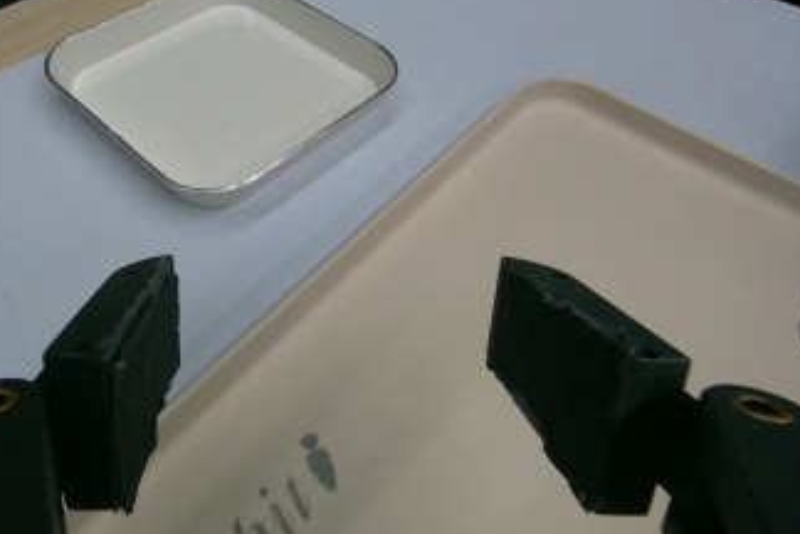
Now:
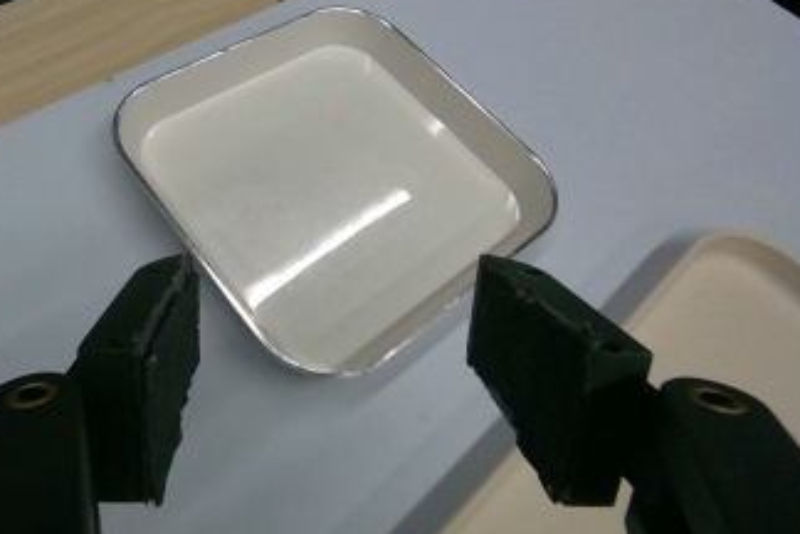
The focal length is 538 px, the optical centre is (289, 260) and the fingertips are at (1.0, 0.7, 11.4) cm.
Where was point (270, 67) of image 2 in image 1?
[172, 24]
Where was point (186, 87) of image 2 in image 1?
[107, 40]
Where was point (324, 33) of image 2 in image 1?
out of view
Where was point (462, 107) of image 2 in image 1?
[322, 23]
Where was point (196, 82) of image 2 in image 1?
[114, 36]
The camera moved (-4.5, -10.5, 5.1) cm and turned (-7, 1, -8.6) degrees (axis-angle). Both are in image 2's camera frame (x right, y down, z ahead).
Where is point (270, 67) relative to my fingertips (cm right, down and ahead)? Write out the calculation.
Same point in image 1: (172, 24)
Lens distortion: small
With the camera's turn undone = (172, 24) rotated by (7, -1, 8.6) degrees = (198, -77)
Shift in y = -77 - 67 = -144 px
Pixels from centre = -77 - 260 = -337 px
Depth = (focal length * move down - pixels from centre * move ahead) / shift = (538 * (-10.5) - (-337) * 5.1) / (-144) = (-5649 - (-1718.7)) / (-144) = -3930.3 / (-144) = 27.3 cm
Right of the camera = (x - centre x) * depth / focal length = (270 - 289) * 27.3 / 538 = -1.0 cm
Down from the camera = (y - centre y) * depth / focal length = (67 - 260) * 27.3 / 538 = -9.8 cm
From the fingertips = (right, down, depth) - fingertips = (-1.0, -9.8, 27.3) - (1.0, 0.7, 11.4) = (-2.0, -10.5, 15.9) cm
Between the fingers? no
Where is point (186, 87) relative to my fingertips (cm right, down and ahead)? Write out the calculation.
Same point in image 1: (107, 40)
Lens distortion: small
With the camera's turn undone = (107, 40) rotated by (7, -1, 8.6) degrees = (127, -71)
Shift in y = -71 - 87 = -158 px
Pixels from centre = -71 - 260 = -331 px
Depth = (focal length * move down - pixels from centre * move ahead) / shift = (538 * (-10.5) - (-331) * 5.1) / (-158) = (-5649 - (-1688.1)) / (-158) = -3960.9 / (-158) = 25.1 cm
Right of the camera = (x - centre x) * depth / focal length = (186 - 289) * 25.1 / 538 = -4.8 cm
Down from the camera = (y - centre y) * depth / focal length = (87 - 260) * 25.1 / 538 = -8.1 cm
From the fingertips = (right, down, depth) - fingertips = (-4.8, -8.1, 25.1) - (1.0, 0.7, 11.4) = (-5.8, -8.8, 13.7) cm
Between the fingers? no
